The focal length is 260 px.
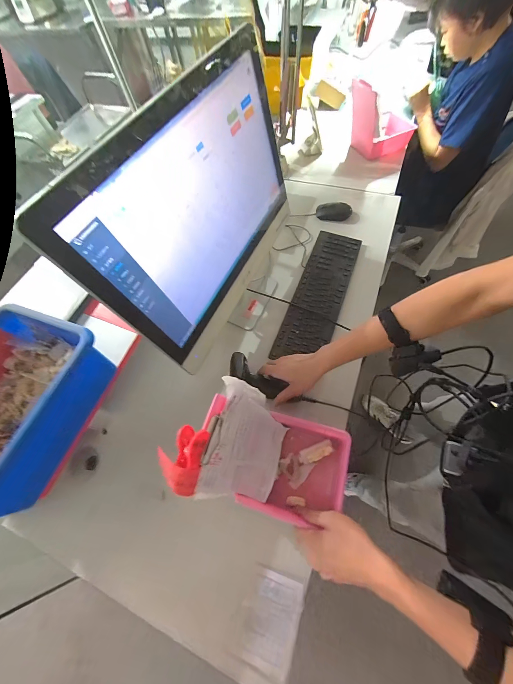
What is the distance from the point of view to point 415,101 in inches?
39.37

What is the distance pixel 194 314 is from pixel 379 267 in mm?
545

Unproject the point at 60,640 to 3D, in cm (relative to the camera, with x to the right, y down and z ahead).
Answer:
(-90.1, 137.5, 118.9)

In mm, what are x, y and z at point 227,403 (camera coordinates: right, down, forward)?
(-43, 90, 379)

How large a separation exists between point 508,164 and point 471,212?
189 mm

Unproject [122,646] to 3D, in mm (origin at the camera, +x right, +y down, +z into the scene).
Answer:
(-623, 1418, 1202)

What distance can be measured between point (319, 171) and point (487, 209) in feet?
2.71

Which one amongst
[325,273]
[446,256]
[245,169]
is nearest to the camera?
[245,169]

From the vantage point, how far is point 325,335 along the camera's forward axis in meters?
0.63

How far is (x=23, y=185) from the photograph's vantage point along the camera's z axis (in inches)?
63.66

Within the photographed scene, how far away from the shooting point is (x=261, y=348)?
0.69 meters

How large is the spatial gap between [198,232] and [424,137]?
1.16m

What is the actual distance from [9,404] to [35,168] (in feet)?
6.45

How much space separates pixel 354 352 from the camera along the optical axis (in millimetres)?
443

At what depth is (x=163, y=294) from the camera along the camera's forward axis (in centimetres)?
43.3

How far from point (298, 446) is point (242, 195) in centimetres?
54.9

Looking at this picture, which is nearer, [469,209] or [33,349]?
[33,349]

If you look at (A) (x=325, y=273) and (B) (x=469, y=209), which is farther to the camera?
(B) (x=469, y=209)

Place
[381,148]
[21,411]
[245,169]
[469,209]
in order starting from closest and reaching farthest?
1. [21,411]
2. [245,169]
3. [381,148]
4. [469,209]

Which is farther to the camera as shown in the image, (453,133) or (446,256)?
(446,256)

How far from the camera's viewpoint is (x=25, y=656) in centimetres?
112.7

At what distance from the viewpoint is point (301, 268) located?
0.75 metres

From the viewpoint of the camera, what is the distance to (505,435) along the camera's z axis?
0.37m
